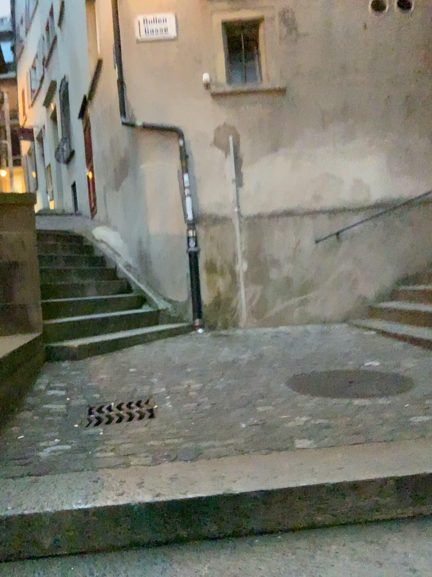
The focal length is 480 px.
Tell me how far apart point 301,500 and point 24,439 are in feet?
4.21

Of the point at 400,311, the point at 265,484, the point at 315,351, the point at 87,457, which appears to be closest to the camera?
the point at 265,484

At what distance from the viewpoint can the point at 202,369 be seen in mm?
3295

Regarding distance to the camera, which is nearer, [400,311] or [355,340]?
[355,340]

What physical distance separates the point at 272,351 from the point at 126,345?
1416 millimetres

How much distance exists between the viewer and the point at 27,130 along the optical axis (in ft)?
14.0

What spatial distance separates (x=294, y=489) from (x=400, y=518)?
1.16ft

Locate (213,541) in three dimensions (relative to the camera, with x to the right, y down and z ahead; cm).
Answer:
(0, 81, 149)

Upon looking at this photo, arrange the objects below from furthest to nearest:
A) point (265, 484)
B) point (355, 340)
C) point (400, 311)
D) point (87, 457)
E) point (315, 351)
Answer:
point (400, 311) > point (355, 340) > point (315, 351) > point (87, 457) > point (265, 484)

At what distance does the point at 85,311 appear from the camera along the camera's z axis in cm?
472

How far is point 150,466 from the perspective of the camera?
1719 millimetres

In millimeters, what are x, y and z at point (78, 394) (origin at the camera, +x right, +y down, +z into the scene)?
(-839, 690, 2938)

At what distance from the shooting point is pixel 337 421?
2.06 meters

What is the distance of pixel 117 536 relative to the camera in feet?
4.92

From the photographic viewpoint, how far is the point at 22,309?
13.3ft

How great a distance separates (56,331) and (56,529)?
114 inches

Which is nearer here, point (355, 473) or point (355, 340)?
point (355, 473)

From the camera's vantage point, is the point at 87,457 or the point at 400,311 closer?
the point at 87,457

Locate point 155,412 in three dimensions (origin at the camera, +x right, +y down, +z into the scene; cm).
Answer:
(-31, 66, 244)

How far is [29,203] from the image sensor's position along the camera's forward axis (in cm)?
413

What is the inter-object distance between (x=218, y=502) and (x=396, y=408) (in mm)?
1038

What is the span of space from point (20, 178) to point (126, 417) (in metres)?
2.70

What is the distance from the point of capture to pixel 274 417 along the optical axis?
7.19 ft
